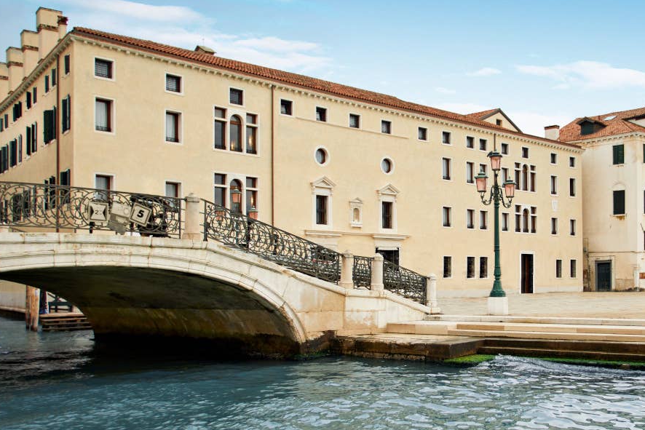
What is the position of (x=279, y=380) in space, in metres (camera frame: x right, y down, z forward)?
(-0.81, 3.09, 13.88)

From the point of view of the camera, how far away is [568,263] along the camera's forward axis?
135 feet

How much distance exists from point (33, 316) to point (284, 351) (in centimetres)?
1154

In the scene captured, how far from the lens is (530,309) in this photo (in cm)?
2193

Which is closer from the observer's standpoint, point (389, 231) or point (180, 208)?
point (180, 208)

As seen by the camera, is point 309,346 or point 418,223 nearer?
point 309,346

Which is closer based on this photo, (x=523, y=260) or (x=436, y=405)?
(x=436, y=405)

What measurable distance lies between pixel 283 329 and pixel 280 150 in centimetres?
1192

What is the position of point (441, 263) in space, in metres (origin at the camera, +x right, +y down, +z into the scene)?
(5.42, 2.21, 33.56)

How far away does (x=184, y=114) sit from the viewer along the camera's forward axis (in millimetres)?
24458

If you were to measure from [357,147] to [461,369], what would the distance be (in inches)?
667

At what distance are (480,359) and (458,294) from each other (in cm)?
1930

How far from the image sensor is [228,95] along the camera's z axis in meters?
25.8

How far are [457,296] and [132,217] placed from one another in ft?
76.6

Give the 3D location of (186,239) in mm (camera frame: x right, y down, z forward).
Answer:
(-2555, 450, 13855)

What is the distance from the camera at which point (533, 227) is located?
128ft

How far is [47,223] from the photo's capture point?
39.9ft

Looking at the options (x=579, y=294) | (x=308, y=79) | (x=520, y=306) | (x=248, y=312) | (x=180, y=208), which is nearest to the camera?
(x=180, y=208)

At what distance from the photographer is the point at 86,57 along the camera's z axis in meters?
22.0

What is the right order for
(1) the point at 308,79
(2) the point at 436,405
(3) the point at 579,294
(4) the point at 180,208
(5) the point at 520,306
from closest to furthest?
(2) the point at 436,405, (4) the point at 180,208, (5) the point at 520,306, (1) the point at 308,79, (3) the point at 579,294

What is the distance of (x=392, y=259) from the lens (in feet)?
104

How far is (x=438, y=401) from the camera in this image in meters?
11.4

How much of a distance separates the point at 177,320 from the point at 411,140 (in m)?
16.8
